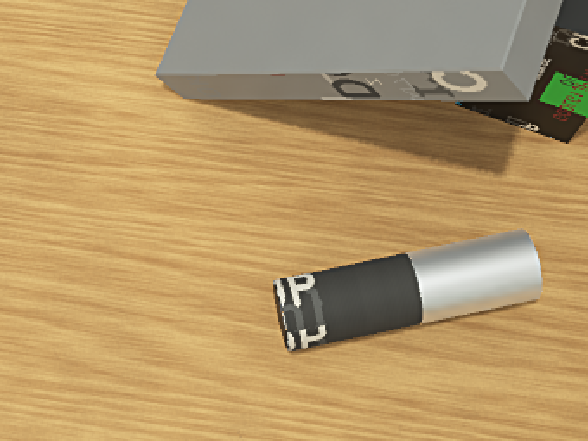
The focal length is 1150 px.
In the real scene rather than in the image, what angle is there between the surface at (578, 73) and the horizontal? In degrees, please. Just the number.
90

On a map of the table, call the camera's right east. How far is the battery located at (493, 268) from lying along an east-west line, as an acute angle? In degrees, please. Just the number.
13

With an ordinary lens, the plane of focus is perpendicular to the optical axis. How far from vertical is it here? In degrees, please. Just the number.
73

